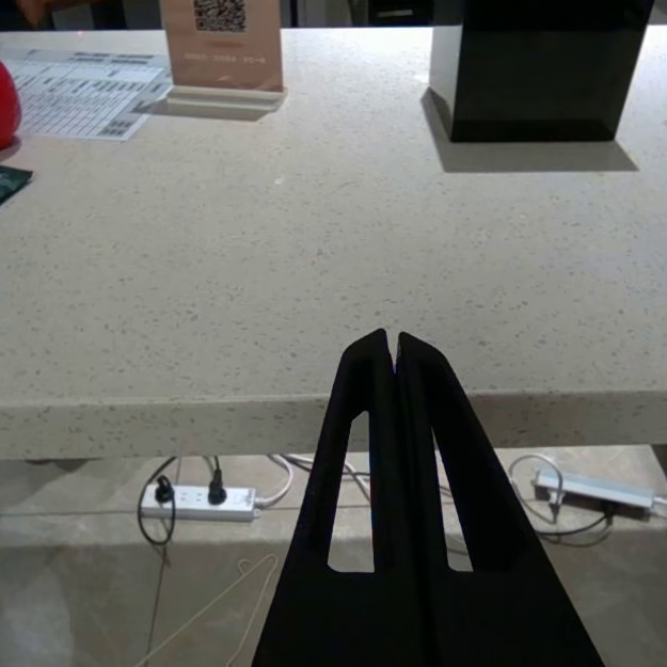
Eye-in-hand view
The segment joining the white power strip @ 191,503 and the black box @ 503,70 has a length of 1004 millimeters.
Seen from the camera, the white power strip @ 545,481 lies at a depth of 1354 millimeters.
